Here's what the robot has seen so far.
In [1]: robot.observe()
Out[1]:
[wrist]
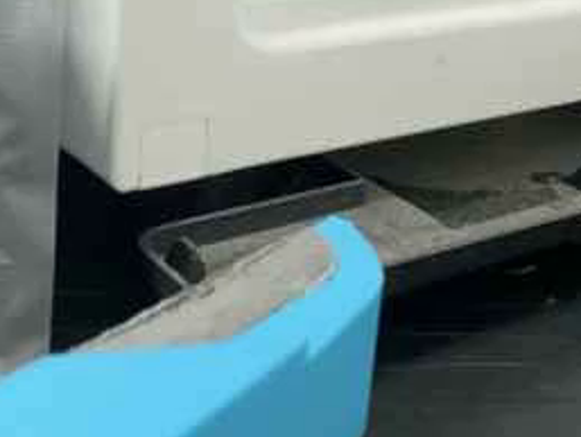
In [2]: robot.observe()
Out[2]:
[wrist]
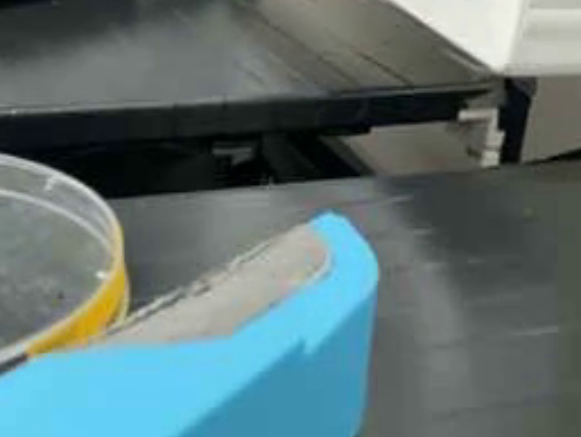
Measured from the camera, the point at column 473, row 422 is 6.9 in away.
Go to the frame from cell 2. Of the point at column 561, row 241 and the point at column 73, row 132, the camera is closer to the point at column 561, row 241.
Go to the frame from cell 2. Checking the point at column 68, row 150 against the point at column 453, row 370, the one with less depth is the point at column 453, row 370.
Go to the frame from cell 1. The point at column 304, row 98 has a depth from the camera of 10.2 in.
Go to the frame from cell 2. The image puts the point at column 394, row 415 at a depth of 6.9 in.
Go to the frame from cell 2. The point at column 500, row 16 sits 9.7 in from the camera.
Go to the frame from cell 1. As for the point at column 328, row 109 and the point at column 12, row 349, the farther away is the point at column 328, row 109.
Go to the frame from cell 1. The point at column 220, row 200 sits 10.6 in from the camera.
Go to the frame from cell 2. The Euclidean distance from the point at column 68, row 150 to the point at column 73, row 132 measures 0.4 in.
